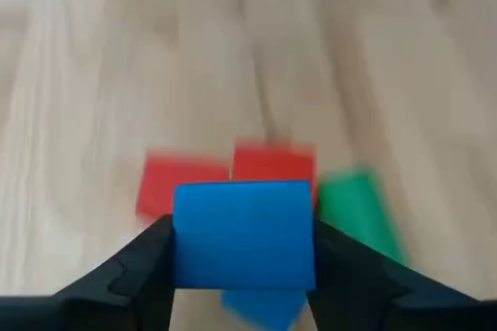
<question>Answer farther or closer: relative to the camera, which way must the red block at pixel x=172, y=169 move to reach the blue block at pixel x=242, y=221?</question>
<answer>closer</answer>
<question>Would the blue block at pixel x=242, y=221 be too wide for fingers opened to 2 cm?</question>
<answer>yes</answer>
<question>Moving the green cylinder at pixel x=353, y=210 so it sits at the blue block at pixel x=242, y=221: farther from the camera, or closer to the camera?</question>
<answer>closer</answer>
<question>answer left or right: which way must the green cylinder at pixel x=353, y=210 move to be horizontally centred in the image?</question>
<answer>left</answer>
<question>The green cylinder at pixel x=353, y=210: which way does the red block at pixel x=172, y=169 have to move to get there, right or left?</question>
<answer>right</answer>
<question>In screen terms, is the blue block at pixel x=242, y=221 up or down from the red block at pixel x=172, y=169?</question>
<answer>down</answer>
